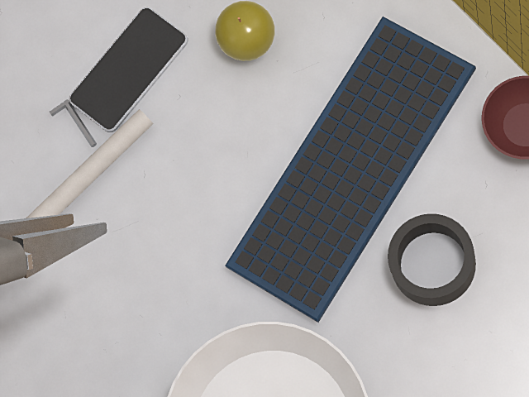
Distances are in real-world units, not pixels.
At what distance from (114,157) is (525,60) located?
30.36 inches

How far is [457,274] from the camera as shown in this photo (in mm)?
1972

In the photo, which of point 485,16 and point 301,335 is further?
point 485,16

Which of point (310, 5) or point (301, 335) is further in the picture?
point (310, 5)

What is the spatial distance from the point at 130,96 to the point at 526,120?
1.580 ft

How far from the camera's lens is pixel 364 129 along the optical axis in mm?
2016

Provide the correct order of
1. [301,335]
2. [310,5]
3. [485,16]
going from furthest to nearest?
1. [485,16]
2. [310,5]
3. [301,335]

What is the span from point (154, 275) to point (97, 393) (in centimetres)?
15.5

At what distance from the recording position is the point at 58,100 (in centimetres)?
210.7

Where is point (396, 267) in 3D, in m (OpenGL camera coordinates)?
(0.150, -0.079, -1.937)

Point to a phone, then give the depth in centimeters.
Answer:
(128, 69), 209.3 centimeters

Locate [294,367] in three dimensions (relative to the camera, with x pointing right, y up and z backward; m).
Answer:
(0.035, -0.196, -1.971)

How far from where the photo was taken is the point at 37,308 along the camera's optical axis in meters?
2.043

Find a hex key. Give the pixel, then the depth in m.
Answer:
(76, 119), 2.089 m

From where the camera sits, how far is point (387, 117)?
2016mm

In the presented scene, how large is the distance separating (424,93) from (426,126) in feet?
0.131

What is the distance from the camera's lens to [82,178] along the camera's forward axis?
2050 millimetres

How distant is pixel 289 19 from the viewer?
2085 millimetres

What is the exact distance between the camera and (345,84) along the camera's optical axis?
203.7 centimetres
